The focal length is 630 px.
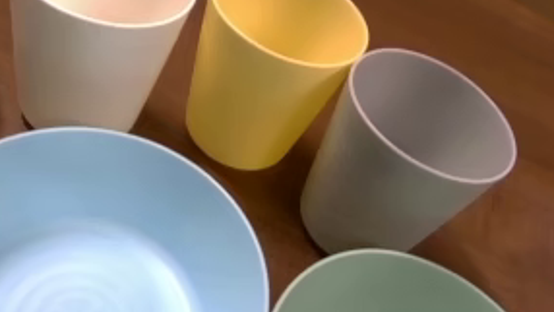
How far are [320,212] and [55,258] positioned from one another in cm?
11.5

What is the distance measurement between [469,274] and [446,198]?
0.099 metres

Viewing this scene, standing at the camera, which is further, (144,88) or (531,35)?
(531,35)

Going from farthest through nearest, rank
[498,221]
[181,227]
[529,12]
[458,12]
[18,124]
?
1. [529,12]
2. [458,12]
3. [498,221]
4. [18,124]
5. [181,227]

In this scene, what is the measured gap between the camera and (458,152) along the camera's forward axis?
0.294 m

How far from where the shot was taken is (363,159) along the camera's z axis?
0.815 ft

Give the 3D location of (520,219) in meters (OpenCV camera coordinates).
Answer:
(0.141, 0.037, 0.371)

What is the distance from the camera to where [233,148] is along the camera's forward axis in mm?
299

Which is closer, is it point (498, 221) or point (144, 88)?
point (144, 88)

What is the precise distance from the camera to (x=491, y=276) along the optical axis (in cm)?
33.2

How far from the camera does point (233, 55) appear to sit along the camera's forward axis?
0.256 metres

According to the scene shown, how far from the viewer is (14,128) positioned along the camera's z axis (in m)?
0.284

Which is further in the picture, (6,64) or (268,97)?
(6,64)

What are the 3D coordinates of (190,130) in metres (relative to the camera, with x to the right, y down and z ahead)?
(-0.043, -0.013, 0.314)

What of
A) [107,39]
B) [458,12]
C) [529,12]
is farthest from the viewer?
[529,12]

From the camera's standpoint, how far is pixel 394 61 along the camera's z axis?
0.921 feet

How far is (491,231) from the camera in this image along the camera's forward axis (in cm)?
35.6

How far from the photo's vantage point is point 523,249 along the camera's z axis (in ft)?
1.168

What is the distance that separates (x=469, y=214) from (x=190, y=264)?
17.8cm

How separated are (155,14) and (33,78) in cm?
6.0

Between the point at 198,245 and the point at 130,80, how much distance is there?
0.239ft

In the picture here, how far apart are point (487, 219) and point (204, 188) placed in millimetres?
189

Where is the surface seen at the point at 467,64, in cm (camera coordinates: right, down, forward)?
(14.2, -6.8, 47.1)
